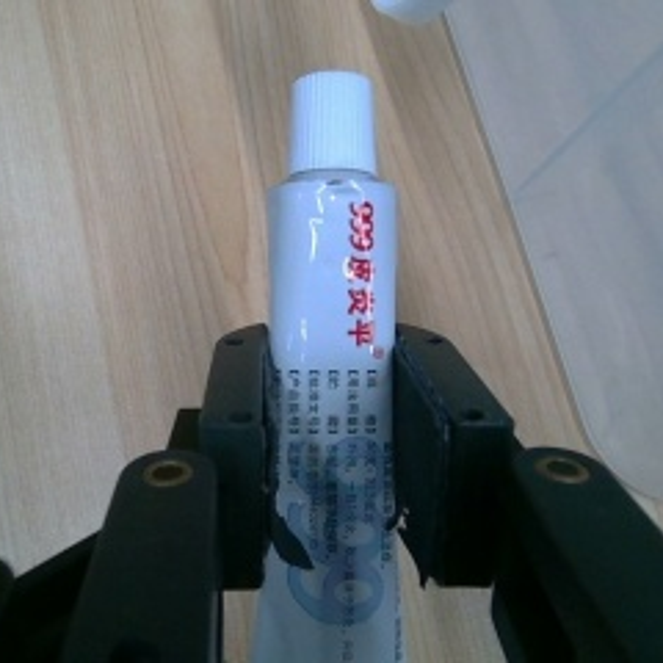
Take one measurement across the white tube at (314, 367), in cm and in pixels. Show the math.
True span ~ 1.8 cm
Edges: (272, 367), (390, 367)
Apparent span = 390 - 272 = 118 px
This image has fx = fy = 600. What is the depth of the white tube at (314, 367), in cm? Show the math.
Distance from the camera = focal length * true span / apparent span = 600 * 1.8 / 118 = 9.2 cm
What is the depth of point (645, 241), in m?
0.17
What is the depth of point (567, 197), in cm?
17.1
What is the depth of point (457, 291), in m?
0.17
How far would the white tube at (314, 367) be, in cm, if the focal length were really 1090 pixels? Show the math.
Distance from the camera = focal length * true span / apparent span = 1090 * 1.8 / 118 = 16.6 cm
